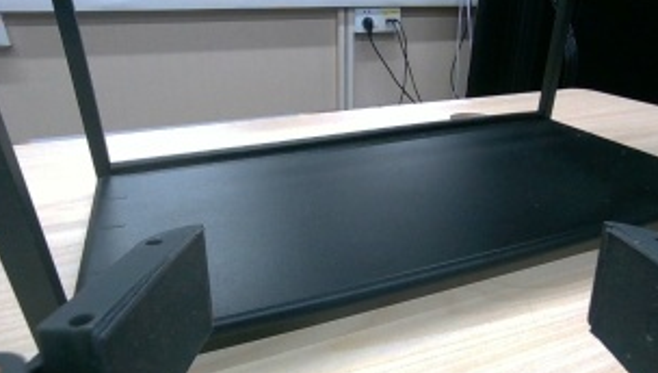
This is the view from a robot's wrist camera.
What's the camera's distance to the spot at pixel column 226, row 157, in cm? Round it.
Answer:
Approx. 37 centimetres.
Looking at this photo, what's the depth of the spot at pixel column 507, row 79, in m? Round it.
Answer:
Approx. 1.48 metres.
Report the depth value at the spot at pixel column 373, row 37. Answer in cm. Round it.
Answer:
Approx. 162 centimetres.
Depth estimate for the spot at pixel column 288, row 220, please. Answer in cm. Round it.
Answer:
Approx. 28 centimetres.
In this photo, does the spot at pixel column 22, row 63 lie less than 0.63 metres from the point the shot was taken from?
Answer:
No.
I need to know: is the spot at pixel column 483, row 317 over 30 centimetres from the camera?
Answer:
No.
